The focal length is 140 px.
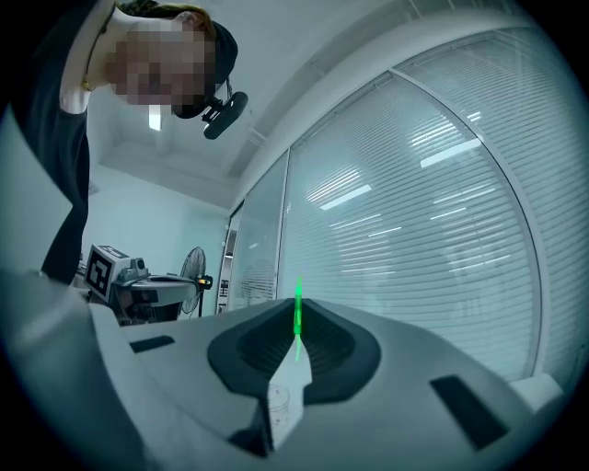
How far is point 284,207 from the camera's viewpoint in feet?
3.42

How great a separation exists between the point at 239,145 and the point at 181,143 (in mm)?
1307

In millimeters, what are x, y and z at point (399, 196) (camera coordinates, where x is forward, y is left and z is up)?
(436, -387, 138)

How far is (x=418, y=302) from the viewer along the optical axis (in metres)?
0.31

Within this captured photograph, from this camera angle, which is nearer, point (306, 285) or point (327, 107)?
point (306, 285)

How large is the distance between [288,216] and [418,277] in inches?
32.00

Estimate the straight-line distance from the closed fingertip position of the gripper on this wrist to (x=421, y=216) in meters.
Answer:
0.51

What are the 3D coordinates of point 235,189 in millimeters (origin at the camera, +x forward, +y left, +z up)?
(2896, 1355, 977)

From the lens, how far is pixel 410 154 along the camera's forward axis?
414 millimetres

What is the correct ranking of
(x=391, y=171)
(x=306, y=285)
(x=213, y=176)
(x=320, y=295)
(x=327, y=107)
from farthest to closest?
(x=213, y=176) > (x=327, y=107) > (x=306, y=285) > (x=320, y=295) > (x=391, y=171)

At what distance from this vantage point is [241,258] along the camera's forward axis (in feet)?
4.83

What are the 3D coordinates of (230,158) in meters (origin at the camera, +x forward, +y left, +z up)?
(2.432, 1.299, 1.496)

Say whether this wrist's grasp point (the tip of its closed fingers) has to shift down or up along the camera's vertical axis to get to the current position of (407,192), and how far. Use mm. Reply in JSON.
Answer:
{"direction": "up", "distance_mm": 202}

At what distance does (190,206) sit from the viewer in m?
2.22

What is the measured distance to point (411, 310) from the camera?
318 millimetres

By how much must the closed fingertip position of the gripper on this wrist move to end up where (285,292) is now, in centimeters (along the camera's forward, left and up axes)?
(68.9, 5.2, -29.9)

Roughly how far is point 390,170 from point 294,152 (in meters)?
0.97

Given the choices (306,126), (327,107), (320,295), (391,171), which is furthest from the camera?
(306,126)

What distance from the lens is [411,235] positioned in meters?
0.38

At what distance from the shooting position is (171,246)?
1.87 meters

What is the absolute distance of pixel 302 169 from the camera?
101.4 cm

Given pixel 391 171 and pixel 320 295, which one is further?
pixel 320 295

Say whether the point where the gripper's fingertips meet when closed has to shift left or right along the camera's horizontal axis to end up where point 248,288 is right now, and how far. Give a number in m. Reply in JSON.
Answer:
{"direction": "left", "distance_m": 0.427}

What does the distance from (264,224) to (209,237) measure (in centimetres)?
170.3

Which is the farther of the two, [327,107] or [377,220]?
[327,107]

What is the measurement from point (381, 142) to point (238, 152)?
2578mm

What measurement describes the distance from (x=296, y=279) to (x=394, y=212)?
1.890ft
